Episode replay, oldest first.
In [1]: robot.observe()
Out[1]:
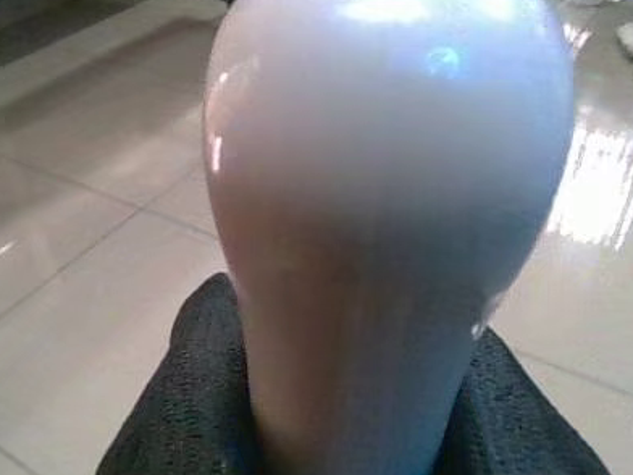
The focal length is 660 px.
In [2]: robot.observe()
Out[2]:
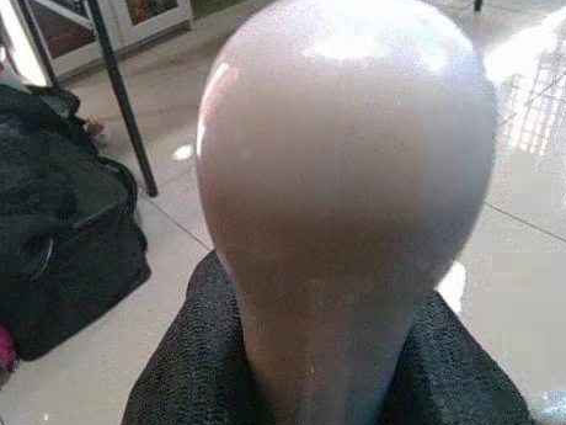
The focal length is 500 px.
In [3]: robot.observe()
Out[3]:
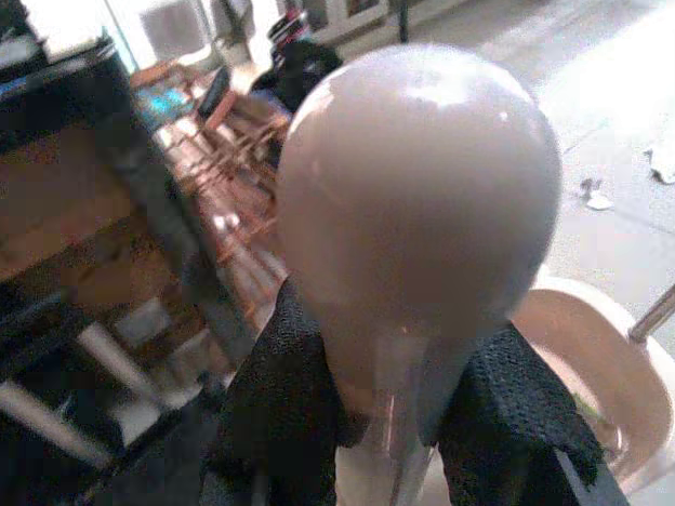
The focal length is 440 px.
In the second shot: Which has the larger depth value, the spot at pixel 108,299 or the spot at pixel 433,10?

The spot at pixel 108,299, by depth.

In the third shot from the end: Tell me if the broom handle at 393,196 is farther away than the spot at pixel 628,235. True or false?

False

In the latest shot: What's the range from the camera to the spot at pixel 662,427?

It's roughly 43.6 cm from the lens.

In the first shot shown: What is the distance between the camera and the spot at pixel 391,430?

The spot at pixel 391,430 sits about 5.9 cm away.

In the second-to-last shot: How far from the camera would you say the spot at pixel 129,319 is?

The depth is 102.7 cm.

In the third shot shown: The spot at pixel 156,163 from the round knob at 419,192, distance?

The distance is about 66.3 cm.

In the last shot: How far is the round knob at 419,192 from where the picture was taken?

I'd estimate 5.2 cm.

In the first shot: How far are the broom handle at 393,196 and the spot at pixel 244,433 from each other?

2.8 cm

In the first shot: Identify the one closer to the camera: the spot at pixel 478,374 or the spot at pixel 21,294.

The spot at pixel 478,374.

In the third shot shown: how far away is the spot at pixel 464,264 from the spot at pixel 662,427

About 51.7 cm.

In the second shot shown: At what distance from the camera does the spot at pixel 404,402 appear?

6.5 cm or so.

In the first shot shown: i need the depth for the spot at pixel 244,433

It's roughly 6.5 cm from the lens.

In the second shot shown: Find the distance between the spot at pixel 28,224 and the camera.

It's 85.1 cm away.

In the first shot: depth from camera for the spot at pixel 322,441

Roughly 6.0 cm.

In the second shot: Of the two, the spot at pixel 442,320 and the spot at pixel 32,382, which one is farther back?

It's the spot at pixel 32,382.

